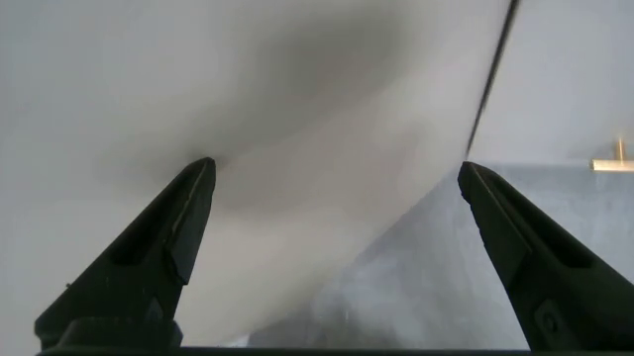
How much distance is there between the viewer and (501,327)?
0.532m

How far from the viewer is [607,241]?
49.7cm

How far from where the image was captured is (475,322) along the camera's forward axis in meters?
0.549
